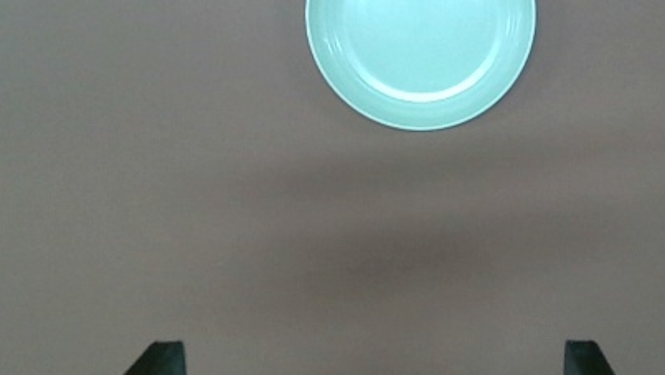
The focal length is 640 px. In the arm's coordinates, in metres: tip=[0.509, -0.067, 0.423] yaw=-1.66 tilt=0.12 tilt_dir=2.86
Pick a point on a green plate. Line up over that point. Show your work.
Green plate: pixel (421, 15)
Going straight down, the gripper lands at: (416, 88)
Gap right in the image ≈ 0.006 m
Gap up in the image ≈ 0.065 m
Image right, in the arm's axes = (cos(yaw), sin(yaw)) = (cos(-1.66), sin(-1.66)) = (-0.089, -0.996)
Image up, in the arm's axes = (-sin(yaw), cos(yaw)) = (0.996, -0.089)
Move = gap right × image right + gap up × image up = 0.006 × (-0.089, -0.996) + 0.065 × (0.996, -0.089) = (0.064, -0.012) m
Target = tip + move = (0.509, -0.067) + (0.064, -0.012) = (0.573, -0.079) m
Distance to move = √(0.064² + (-0.012)²) = 0.065 m
Lined up before the move (within 0.02 m)? 0.065 ≥ 0.02, so no
